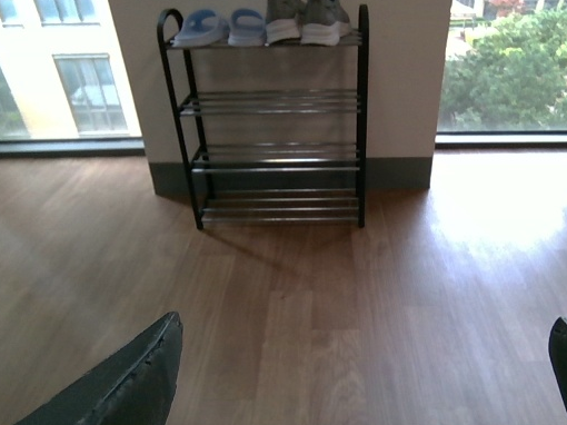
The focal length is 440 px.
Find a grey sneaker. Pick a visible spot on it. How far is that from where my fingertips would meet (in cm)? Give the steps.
Where the fingertips would meet: at (365, 328), depth ≈ 10.0 cm
Grey sneaker: at (284, 6), depth ≈ 100.6 cm
Ahead = object depth - fingertip depth = 100.6 - 10.0 = 90.6 cm
Right of the fingertips ≈ -11.4 cm
Down from the fingertips ≈ -53.2 cm
Total distance = √(ahead² + right² + down²) = √(90.6² + (-11.4)² + (-53.2)²) = 105.7 cm
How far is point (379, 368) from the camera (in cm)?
80.6
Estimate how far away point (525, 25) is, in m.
1.54
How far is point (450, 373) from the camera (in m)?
0.80
